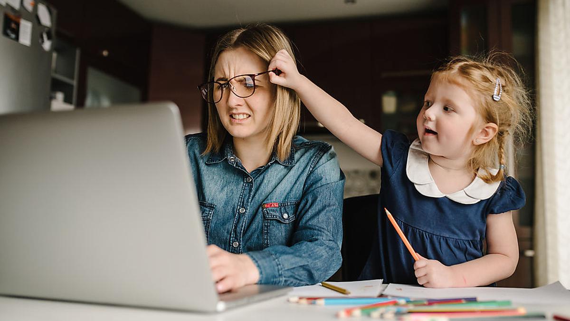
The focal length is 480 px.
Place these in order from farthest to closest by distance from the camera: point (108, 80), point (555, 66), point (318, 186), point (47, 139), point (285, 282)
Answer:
1. point (108, 80)
2. point (555, 66)
3. point (318, 186)
4. point (285, 282)
5. point (47, 139)

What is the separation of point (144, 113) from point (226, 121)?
0.63 m

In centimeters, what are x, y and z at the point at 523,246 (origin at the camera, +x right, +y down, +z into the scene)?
(133, 48, 270)

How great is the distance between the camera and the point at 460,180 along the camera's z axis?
1019mm

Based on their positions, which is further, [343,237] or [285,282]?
[343,237]

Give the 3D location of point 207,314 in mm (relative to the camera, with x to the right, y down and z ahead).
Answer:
(-79, 158, 497)

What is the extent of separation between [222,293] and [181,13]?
10.5ft

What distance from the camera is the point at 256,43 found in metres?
1.08

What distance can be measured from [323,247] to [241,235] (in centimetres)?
22

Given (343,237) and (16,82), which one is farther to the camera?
(16,82)

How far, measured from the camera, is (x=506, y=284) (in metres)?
2.72

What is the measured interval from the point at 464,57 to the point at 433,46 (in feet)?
7.66

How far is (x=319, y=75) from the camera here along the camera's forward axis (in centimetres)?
347

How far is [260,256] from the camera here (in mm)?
721

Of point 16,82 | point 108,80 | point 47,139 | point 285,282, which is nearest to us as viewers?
point 47,139

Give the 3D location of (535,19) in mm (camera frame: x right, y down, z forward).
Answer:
(1470, -829, 2846)

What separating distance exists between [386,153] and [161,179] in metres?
0.71

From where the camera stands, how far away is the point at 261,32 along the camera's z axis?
1100 mm

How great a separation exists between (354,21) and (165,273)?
10.8 ft

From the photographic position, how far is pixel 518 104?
1071 mm

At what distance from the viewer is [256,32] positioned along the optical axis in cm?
110

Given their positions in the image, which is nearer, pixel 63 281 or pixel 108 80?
pixel 63 281

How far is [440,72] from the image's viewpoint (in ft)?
3.41
